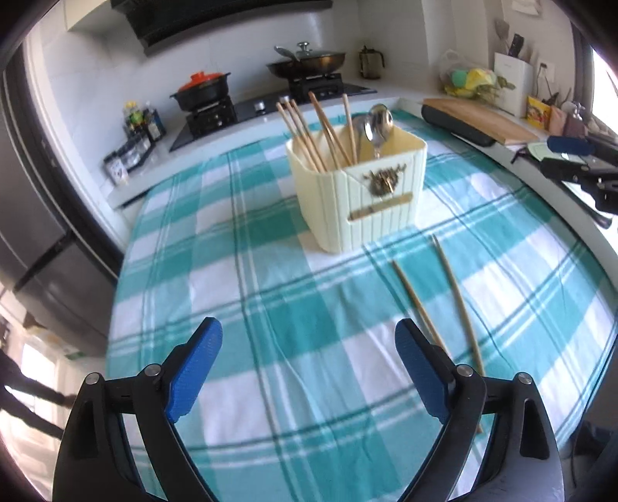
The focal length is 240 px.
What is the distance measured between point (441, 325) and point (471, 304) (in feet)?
0.172

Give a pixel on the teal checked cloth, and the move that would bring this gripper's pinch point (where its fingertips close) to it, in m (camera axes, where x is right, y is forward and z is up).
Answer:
(247, 278), offset (-0.080, 0.185, 0.004)

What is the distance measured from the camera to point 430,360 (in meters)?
0.075

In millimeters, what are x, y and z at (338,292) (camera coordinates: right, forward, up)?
(38, 279, -44)

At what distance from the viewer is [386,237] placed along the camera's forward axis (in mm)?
321

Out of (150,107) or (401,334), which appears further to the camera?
(150,107)

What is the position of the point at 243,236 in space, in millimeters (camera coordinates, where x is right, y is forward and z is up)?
(-103, 374, 31)

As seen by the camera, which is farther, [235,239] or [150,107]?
[150,107]

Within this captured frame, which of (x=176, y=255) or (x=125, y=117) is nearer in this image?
(x=176, y=255)

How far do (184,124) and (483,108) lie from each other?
120.3cm

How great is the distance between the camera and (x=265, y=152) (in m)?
0.570

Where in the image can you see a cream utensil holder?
(359, 193)

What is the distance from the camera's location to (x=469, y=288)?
0.246 metres

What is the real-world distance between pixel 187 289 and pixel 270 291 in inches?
5.31

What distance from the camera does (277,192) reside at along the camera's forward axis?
1.430 ft

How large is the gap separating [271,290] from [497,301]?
0.292 m

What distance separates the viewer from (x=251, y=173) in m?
0.507

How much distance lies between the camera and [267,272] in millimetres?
318

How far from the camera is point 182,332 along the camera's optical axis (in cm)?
27.5
